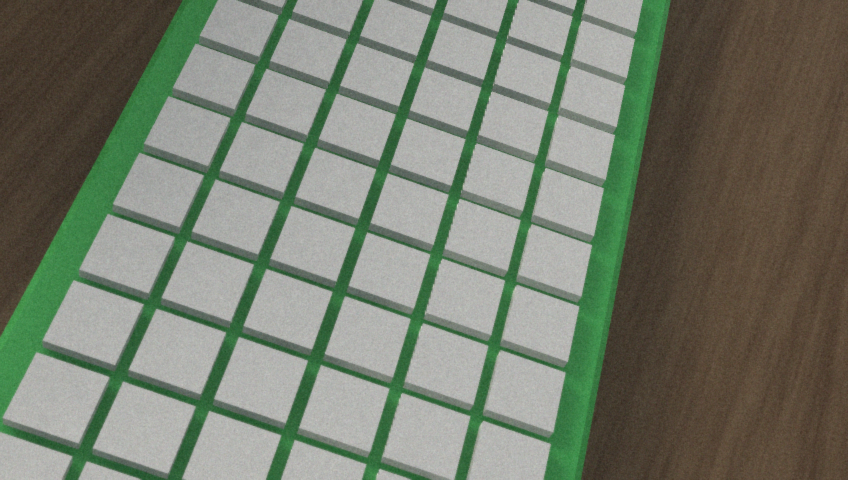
| measured depth of the spot at [534, 165] | 0.317 m. |
| measured depth of the spot at [455, 171] | 0.309 m. |
| range to the spot at [156, 89] | 0.305 m. |
| d(the spot at [534, 165], the spot at [667, 291]) | 0.050 m. |
| the spot at [667, 291] observed depth | 0.326 m. |
